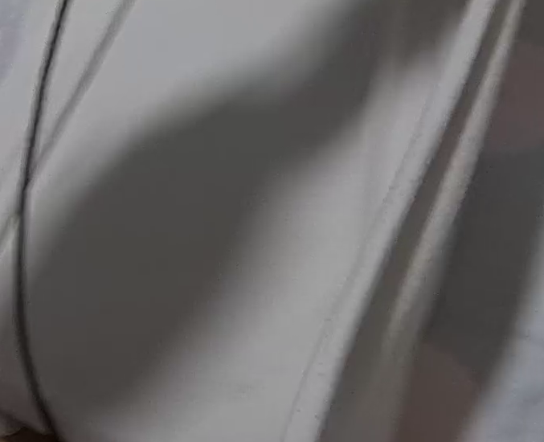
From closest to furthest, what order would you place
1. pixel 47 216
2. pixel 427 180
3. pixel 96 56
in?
pixel 427 180, pixel 47 216, pixel 96 56

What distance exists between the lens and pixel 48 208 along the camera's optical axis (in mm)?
332

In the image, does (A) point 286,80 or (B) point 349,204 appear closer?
(B) point 349,204

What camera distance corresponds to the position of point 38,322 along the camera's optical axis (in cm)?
29.7

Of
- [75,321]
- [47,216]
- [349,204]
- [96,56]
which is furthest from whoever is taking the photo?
[96,56]

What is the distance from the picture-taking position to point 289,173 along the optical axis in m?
0.26

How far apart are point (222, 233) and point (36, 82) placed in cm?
23.8

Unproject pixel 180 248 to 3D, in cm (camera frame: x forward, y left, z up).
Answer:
(27.1, 4.1, -1.2)

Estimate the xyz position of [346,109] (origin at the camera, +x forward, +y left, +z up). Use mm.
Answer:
(263, -32, 50)

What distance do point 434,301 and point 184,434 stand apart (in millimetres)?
111

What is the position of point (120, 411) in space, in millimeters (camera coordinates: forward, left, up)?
(249, 67, -81)

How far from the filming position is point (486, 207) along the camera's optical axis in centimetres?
21.5

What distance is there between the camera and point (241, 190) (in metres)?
0.27

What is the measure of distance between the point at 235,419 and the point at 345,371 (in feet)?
0.33

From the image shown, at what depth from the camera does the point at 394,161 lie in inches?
9.35

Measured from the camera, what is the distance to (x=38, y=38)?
0.45 m

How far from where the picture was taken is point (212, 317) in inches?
9.69

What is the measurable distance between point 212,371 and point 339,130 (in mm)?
115

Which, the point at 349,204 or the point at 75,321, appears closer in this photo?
the point at 349,204

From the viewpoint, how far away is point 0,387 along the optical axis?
12.19 inches

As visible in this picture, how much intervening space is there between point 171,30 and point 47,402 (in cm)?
22.6

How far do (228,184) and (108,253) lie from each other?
0.07 metres

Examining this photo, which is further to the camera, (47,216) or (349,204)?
(47,216)
